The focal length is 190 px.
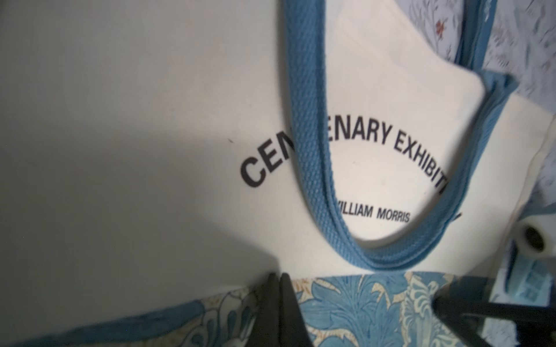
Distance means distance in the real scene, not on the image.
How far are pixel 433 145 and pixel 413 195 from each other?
3.7cm

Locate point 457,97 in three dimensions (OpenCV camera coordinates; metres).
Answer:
(0.133, -0.052, 0.144)

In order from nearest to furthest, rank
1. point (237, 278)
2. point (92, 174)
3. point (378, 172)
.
1. point (92, 174)
2. point (237, 278)
3. point (378, 172)

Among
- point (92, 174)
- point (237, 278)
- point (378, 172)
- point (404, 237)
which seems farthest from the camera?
point (404, 237)

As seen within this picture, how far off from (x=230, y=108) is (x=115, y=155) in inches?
1.64

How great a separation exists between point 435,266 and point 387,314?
6.3cm

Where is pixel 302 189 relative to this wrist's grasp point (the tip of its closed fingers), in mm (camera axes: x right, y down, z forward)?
(12, -43, 2)

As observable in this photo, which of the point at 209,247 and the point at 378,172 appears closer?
the point at 209,247

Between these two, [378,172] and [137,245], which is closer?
[137,245]

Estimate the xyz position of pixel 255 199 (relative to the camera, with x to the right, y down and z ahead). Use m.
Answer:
(-0.010, 0.012, 0.087)

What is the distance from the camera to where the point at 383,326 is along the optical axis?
14.2cm

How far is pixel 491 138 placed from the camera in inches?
6.72

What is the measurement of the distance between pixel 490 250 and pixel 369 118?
8.78 inches

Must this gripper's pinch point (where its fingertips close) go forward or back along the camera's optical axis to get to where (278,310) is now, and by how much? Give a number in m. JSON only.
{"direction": "back", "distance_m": 0.024}

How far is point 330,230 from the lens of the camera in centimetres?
10.0

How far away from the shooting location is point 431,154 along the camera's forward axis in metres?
0.140

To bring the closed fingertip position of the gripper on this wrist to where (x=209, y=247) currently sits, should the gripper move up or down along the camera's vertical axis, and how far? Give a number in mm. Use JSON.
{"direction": "up", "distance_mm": 21}

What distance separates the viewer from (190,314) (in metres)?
0.079

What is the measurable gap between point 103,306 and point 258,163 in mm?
73

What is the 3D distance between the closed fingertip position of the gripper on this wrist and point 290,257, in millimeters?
12

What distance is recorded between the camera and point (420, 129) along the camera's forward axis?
0.130m

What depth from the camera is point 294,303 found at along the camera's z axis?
0.241 ft

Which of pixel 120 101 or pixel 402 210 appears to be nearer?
pixel 120 101

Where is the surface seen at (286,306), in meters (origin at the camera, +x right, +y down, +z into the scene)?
(0.003, 0.046, 0.072)

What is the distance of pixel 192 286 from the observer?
7.9 centimetres

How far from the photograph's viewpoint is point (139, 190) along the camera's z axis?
68mm

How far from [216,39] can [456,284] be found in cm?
26.6
